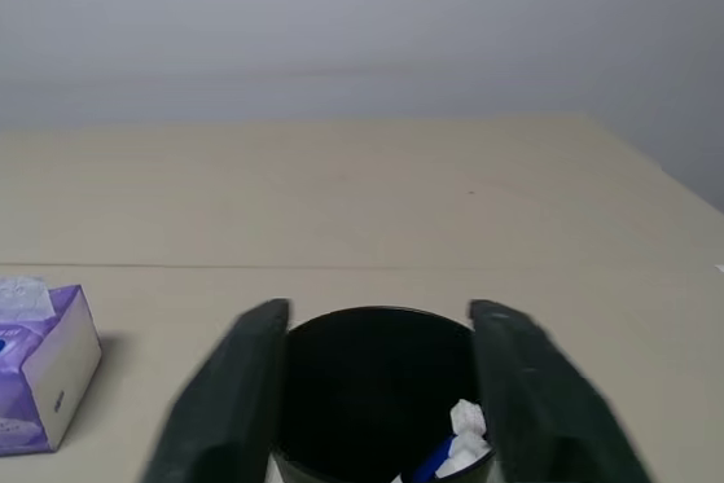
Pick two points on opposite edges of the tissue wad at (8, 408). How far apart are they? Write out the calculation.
Real span ≈ 7.4 cm
Opposite edges: (1, 324), (12, 454)
Span in the image = sqrt((12 - 1)^2 + (454 - 324)^2) = 130 px
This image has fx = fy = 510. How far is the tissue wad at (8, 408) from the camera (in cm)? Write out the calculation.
Depth = focal length * real span / span in the image = 510 * 7.4 / 130 = 29.0 cm
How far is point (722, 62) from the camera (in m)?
1.123
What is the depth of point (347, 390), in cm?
20.4
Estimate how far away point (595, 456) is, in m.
0.075
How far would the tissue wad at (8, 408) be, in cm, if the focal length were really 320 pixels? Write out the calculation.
Depth = focal length * real span / span in the image = 320 * 7.4 / 130 = 18.2 cm
